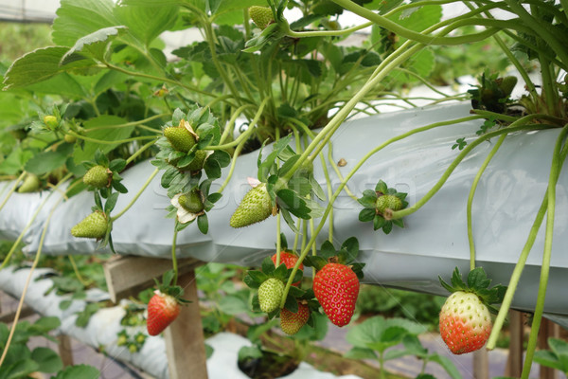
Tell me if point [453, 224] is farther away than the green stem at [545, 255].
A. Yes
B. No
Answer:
A
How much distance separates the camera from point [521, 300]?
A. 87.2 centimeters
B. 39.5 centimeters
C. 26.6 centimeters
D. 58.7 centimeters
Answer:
B
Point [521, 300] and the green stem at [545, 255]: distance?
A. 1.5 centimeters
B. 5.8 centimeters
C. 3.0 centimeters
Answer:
B
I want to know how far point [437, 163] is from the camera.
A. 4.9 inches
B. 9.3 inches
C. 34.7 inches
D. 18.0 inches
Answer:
D
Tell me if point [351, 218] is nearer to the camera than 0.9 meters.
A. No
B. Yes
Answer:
B
